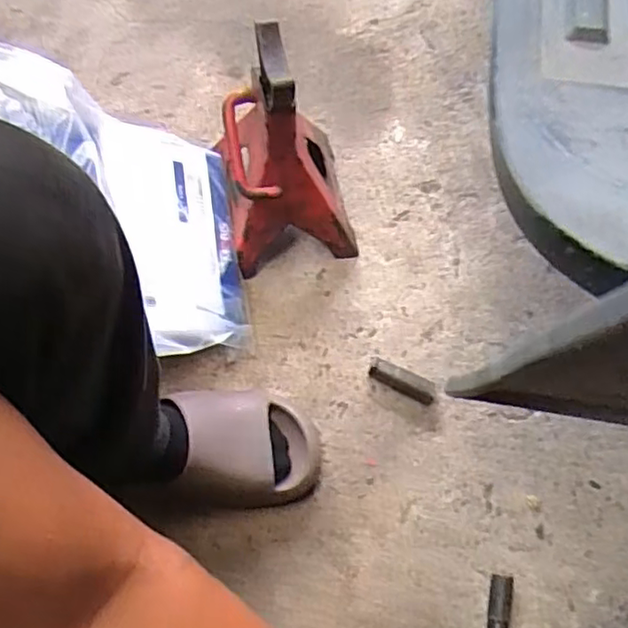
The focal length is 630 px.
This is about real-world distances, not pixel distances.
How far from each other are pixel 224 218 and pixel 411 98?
0.342 m

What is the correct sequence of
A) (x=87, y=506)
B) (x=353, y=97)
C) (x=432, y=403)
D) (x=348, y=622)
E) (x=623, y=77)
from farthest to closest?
1. (x=353, y=97)
2. (x=432, y=403)
3. (x=348, y=622)
4. (x=623, y=77)
5. (x=87, y=506)

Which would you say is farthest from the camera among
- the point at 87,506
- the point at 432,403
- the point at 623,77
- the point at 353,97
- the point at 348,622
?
the point at 353,97

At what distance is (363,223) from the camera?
806 millimetres

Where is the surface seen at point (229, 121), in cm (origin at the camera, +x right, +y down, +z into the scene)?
(-8.7, -19.8, 64.5)

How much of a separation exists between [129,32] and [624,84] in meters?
0.782

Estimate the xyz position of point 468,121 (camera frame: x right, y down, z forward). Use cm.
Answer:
(21.5, -26.8, 86.5)

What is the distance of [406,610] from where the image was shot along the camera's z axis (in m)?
0.643

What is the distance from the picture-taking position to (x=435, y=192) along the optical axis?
0.827 m

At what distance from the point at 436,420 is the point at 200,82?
579 mm

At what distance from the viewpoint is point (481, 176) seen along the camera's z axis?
2.732 feet

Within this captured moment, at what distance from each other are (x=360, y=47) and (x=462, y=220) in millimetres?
316

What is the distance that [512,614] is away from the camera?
0.642 m

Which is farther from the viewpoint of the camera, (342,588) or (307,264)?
(307,264)

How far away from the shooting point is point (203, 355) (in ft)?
2.408

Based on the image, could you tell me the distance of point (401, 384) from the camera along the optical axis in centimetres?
72.2

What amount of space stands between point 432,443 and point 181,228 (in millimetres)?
374

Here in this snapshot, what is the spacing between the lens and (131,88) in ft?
2.882

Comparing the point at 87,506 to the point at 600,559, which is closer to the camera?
the point at 87,506

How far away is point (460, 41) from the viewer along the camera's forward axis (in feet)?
3.031

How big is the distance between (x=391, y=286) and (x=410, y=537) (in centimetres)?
29.4

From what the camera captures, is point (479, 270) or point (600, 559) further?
point (479, 270)

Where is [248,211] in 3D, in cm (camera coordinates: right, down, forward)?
(-7.4, -11.7, 71.3)
